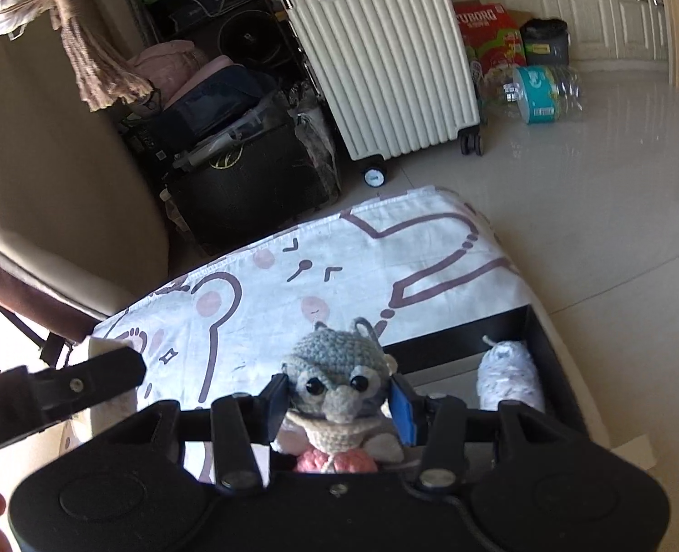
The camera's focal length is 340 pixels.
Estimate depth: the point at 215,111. From where the picture was taken, the point at 215,111 is about 73 cm away.
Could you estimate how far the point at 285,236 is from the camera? Looking through the camera, the point at 285,236 is about 47 cm away.
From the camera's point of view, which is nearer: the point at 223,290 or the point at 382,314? Of the point at 223,290 and the point at 382,314, nearest the camera position is the point at 382,314.
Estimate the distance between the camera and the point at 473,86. The scene depth at the point at 473,86 is 66 cm.
